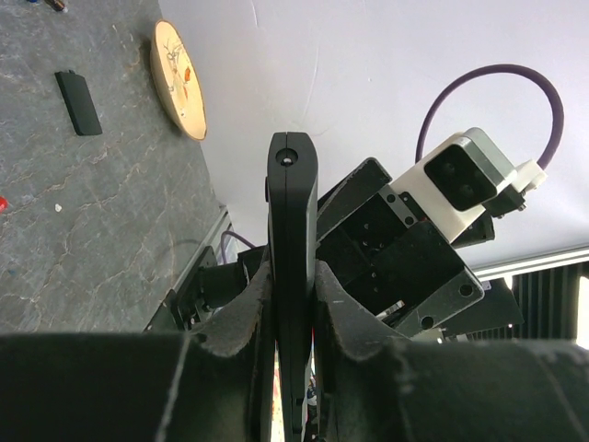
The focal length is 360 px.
the spot at pixel (36, 426) z-depth: 1.1 in
the spot at pixel (177, 80) z-depth: 24.8 in
the spot at pixel (240, 117) z-depth: 29.3 in
